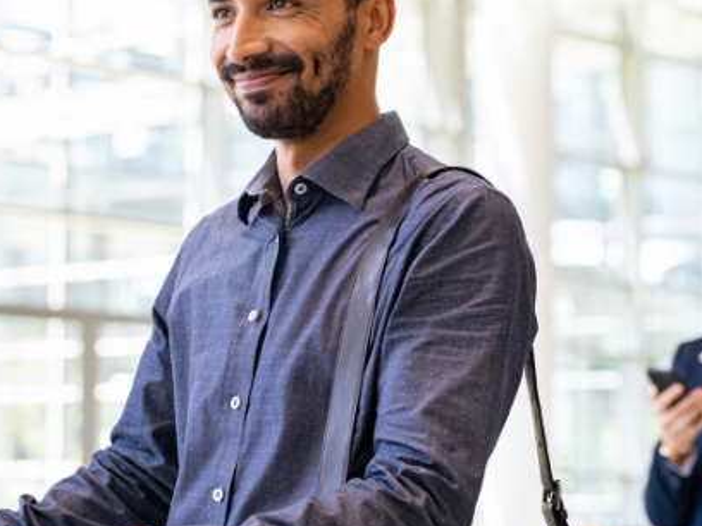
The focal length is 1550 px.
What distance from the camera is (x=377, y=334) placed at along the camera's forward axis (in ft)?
6.09

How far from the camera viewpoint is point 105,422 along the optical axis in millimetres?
12289

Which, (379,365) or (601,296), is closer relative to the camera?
(379,365)

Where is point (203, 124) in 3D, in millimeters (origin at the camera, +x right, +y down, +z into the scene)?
(-1182, -1113, 12465)

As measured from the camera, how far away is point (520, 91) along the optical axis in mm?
13679

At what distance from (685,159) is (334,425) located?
16.3 m

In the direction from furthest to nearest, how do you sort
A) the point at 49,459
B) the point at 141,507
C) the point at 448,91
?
the point at 448,91 → the point at 49,459 → the point at 141,507

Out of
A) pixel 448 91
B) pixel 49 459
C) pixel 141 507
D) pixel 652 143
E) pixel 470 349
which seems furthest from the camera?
pixel 652 143

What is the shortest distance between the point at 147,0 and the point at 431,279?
35.4 feet

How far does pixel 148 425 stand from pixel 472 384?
0.64 meters

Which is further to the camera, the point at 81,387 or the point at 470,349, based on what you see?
the point at 81,387

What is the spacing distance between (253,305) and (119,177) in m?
10.3

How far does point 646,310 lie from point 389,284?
50.7 ft

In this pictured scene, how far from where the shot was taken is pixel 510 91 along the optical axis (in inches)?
540

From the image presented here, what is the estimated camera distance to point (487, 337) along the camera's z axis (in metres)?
1.81

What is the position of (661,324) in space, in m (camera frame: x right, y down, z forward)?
(3.45, 0.68, 17.36)

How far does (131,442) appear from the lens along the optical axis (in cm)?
226

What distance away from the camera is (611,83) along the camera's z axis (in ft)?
54.8

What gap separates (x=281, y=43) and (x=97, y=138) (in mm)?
10189

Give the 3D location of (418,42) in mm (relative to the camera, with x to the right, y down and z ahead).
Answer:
(636, -2072, 14598)

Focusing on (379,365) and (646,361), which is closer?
(379,365)

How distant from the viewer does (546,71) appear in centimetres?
1374

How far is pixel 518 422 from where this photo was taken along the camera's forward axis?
1294 cm
